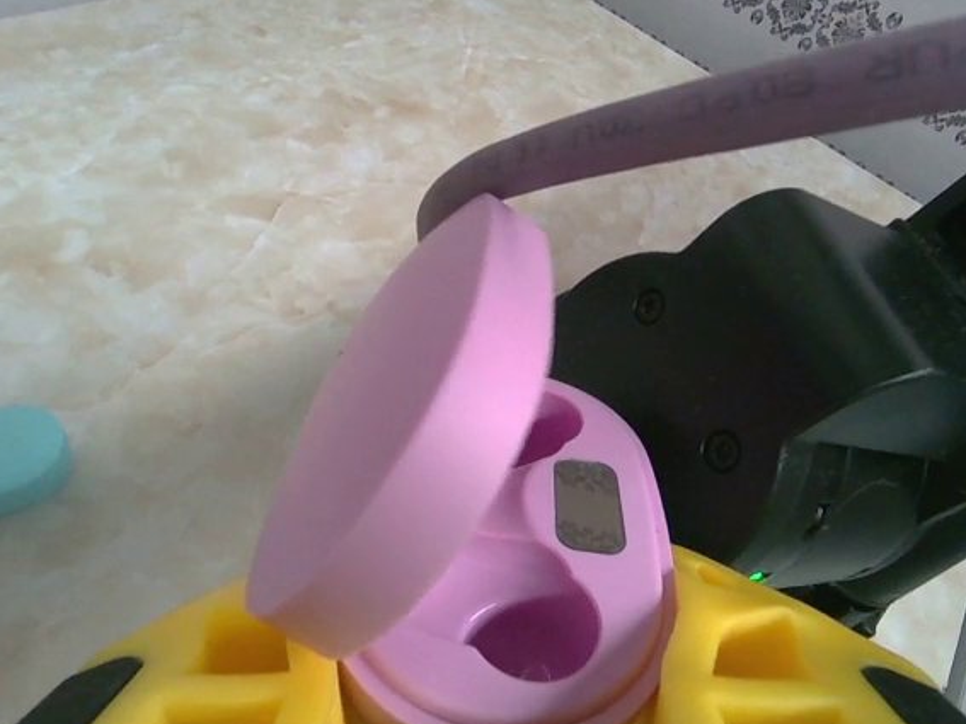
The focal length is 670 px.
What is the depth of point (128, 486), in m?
0.290
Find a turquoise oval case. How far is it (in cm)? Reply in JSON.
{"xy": [4, 462], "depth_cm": 26.0}
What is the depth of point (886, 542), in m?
0.118
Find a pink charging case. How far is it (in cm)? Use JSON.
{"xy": [529, 588], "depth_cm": 7.5}
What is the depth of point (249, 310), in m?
0.363
